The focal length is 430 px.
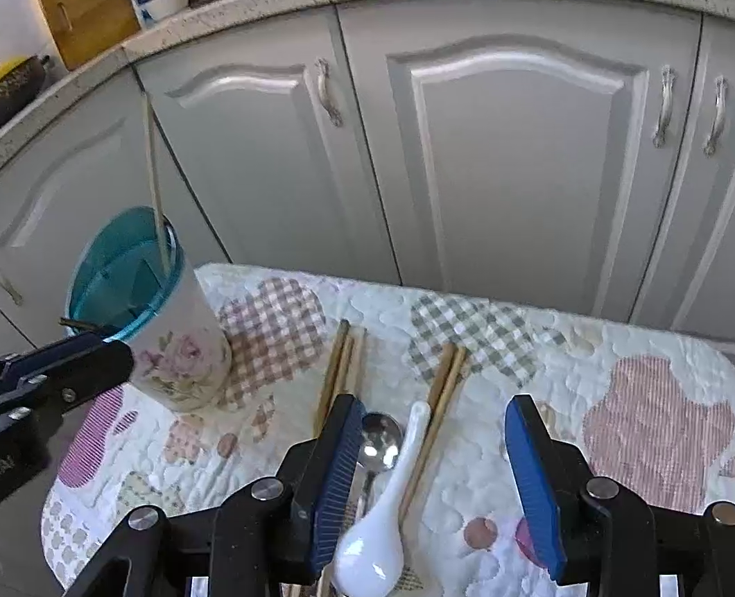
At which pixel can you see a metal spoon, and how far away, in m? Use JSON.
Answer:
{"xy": [380, 441], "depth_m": 0.279}

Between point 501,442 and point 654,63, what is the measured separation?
0.439 metres

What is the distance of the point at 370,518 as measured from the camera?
0.816ft

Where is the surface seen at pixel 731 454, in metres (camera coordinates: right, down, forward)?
(0.251, 0.113, 0.204)

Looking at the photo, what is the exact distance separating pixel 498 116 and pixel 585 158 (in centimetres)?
12.9

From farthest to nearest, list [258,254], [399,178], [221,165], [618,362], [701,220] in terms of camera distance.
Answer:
[258,254] > [221,165] > [399,178] > [701,220] > [618,362]

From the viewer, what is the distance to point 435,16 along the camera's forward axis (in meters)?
0.421

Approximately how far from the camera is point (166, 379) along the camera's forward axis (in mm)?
309

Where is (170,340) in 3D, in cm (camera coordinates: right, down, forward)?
(-14.7, 3.0, 29.3)

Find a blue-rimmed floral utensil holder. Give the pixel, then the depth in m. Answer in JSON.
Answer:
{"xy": [159, 320], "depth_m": 0.278}

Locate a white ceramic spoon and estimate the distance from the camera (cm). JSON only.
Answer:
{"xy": [384, 521], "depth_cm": 24.4}

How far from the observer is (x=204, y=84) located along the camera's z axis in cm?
62.7

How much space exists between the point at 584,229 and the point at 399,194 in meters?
0.297

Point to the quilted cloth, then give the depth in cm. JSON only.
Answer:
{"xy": [629, 361], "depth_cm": 27.8}

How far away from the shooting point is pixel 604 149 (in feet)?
1.520

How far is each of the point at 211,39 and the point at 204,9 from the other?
2.41 inches

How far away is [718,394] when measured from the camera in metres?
0.236

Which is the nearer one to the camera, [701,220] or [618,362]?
[618,362]

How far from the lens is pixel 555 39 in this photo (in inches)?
15.14

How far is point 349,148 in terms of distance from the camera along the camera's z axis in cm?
63.3

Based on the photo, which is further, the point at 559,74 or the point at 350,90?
the point at 350,90
